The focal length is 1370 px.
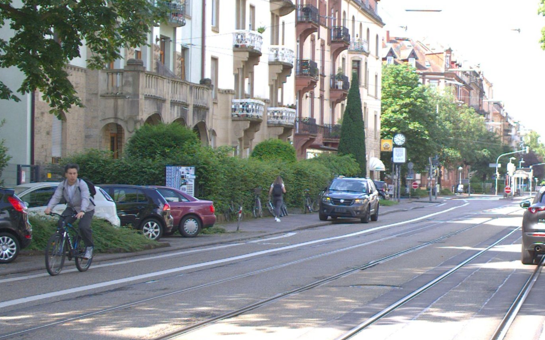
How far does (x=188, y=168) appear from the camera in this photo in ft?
144

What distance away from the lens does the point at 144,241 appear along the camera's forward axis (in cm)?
2940

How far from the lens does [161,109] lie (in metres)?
50.9

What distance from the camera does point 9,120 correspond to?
1783 inches

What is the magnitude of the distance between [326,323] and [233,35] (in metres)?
55.0

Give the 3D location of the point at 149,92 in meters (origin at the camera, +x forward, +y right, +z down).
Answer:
(49.86, -4.46, -2.79)

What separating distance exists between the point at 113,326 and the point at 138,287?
5.51m

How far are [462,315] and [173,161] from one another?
29.4 metres

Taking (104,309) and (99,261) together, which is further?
(99,261)

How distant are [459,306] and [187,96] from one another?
38.1 m

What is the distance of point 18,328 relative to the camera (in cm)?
1370

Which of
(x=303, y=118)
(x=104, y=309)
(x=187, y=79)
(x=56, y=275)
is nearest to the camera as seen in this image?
(x=104, y=309)

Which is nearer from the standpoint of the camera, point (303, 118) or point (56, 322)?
point (56, 322)

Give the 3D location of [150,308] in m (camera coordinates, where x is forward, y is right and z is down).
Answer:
(15.82, -1.41, 1.59)

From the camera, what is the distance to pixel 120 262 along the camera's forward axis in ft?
84.9

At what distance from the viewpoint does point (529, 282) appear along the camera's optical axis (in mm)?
21247

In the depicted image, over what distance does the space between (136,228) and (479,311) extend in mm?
14516

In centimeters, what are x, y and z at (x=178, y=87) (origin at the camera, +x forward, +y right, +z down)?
(5295, -363, -318)

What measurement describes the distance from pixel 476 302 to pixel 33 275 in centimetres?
801

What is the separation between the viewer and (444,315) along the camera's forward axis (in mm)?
15548

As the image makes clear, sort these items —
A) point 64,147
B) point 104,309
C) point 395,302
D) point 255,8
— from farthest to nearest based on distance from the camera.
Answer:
point 255,8, point 64,147, point 395,302, point 104,309

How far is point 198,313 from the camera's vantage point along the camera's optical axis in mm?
15420

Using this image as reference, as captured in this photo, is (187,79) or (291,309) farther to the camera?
(187,79)
